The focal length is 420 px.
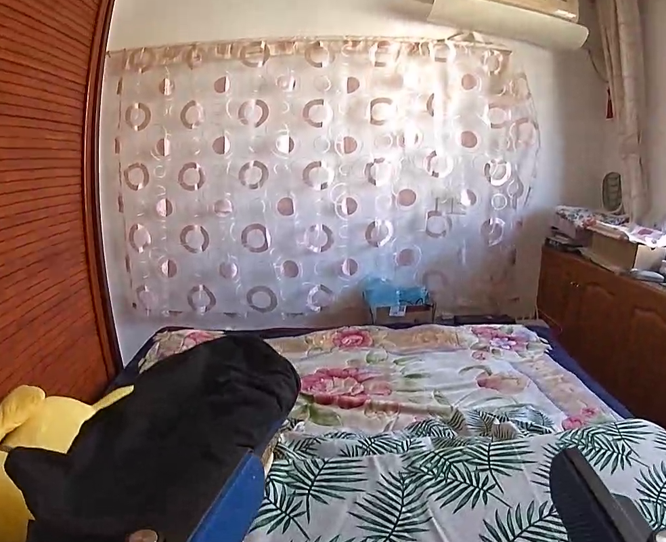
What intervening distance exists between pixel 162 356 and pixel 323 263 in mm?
1028

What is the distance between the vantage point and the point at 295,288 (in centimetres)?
211.1

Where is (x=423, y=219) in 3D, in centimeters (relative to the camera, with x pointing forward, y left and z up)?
(207.7, -44.8, 26.5)

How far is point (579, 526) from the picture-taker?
0.072m

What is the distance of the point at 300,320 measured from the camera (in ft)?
7.032

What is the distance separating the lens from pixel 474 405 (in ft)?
3.189

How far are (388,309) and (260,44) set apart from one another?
1476 mm

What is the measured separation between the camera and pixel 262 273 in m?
2.090

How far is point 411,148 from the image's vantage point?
6.559 feet

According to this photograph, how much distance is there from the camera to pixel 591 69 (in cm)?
193.0

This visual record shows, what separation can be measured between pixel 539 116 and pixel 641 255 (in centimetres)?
97.7

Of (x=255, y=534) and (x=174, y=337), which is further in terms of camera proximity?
(x=174, y=337)

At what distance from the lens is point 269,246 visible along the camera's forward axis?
206.5 centimetres

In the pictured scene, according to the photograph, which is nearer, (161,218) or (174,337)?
(174,337)

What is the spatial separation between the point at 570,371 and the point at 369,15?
1.893m

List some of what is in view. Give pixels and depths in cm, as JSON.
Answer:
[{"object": "folded black fabric garment", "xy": [160, 433], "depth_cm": 29.5}]

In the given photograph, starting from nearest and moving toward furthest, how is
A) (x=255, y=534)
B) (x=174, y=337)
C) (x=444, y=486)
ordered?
(x=255, y=534) < (x=444, y=486) < (x=174, y=337)

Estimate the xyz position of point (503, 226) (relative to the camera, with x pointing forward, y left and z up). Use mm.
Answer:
(2088, -887, 258)
